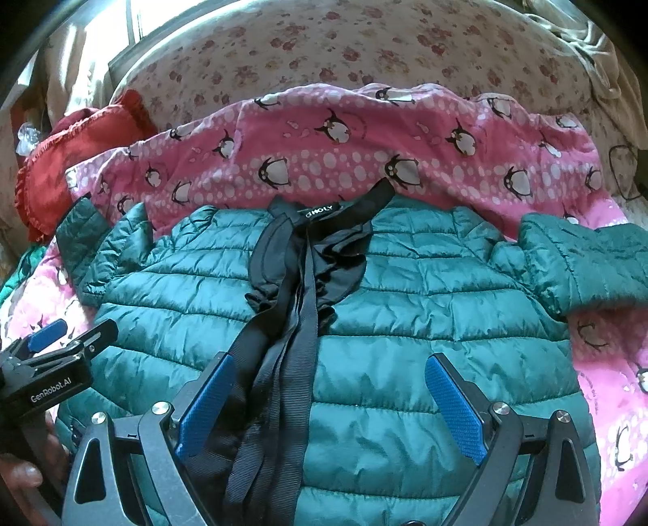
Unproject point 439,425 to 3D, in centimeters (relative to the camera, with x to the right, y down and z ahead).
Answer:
(6.0, 7.4, 10.8)

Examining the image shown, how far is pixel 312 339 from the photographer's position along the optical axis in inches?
6.12

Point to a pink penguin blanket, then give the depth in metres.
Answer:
[324, 161], 0.334 metres

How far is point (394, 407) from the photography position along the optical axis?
120 millimetres

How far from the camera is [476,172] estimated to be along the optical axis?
0.29 meters

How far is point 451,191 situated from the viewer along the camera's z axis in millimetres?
300

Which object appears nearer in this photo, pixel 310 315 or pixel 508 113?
pixel 310 315

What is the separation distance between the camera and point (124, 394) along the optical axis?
0.13 m

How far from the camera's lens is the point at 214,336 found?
6.48 inches

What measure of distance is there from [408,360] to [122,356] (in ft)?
0.74

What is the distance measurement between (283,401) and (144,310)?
6.50 inches

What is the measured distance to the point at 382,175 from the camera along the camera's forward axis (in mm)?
328

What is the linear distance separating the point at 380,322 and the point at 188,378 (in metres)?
0.13

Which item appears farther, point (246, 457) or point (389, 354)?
point (389, 354)

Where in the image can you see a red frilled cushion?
(73,161)

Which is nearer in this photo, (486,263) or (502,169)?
(486,263)

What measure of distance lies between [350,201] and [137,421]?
324 mm

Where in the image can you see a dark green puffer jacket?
(425,323)

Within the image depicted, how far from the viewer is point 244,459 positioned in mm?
105

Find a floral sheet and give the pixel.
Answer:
[364,53]

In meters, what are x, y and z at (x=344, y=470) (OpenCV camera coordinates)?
(0.009, 0.090, 0.098)
